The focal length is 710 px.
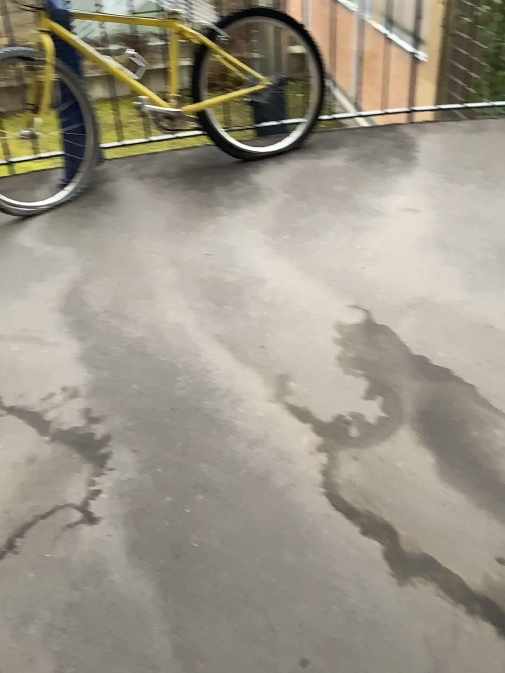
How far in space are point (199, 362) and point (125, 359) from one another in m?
0.22

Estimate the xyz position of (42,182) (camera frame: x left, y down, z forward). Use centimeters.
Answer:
(86, -63, 286)

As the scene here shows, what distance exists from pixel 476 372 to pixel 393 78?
5.88 feet

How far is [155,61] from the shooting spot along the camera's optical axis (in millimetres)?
2894

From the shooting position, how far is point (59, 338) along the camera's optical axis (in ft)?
7.23

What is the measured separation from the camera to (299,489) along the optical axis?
170 centimetres

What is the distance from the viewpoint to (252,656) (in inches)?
54.8

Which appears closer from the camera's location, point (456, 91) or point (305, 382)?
point (305, 382)

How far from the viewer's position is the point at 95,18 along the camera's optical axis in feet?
9.12

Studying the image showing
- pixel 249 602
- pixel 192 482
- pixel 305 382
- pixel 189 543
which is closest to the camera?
pixel 249 602

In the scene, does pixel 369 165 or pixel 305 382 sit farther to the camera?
pixel 369 165

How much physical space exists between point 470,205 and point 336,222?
53 cm

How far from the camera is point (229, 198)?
289 centimetres

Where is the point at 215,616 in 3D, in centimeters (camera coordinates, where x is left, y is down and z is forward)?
(7, 56, 146)

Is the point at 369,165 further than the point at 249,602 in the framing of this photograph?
Yes

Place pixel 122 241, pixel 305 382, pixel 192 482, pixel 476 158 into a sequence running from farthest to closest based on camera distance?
pixel 476 158 → pixel 122 241 → pixel 305 382 → pixel 192 482

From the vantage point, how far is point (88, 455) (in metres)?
1.82

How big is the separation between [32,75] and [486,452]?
212cm

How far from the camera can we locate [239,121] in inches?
122

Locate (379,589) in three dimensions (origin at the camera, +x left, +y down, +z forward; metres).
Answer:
(-0.26, 0.52, 1.49)

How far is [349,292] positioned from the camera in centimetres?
234

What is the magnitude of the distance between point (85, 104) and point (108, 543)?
6.43 ft

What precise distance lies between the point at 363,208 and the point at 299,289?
0.60 metres
